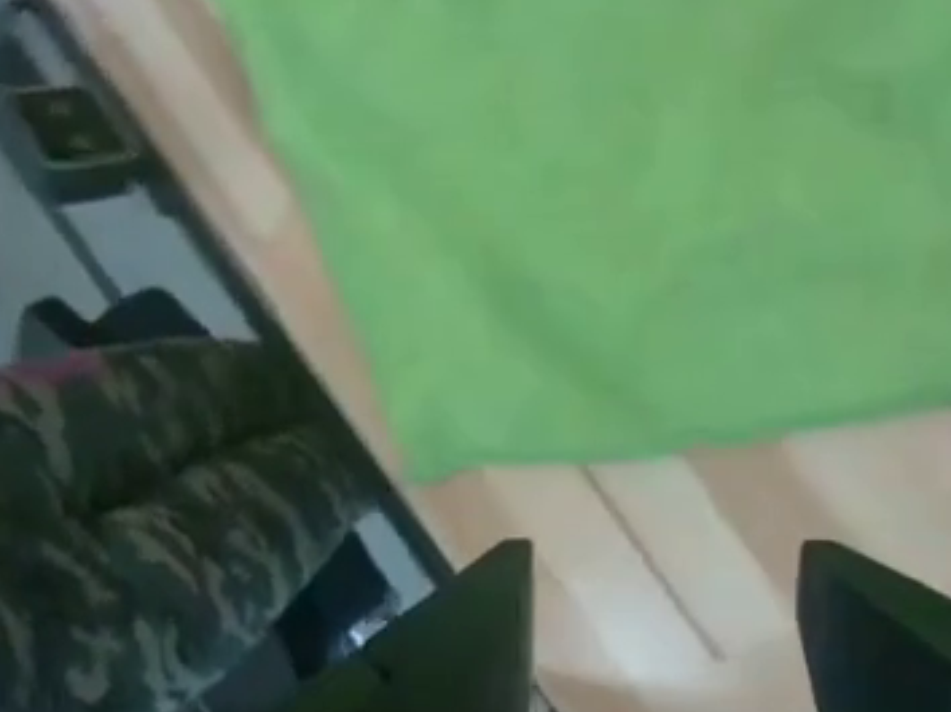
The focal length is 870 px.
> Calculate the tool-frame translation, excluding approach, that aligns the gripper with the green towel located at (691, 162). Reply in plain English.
Move the gripper 2.2 centimetres right and 3.6 centimetres up.
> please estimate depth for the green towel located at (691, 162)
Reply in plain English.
Its depth is about 27.0 centimetres.
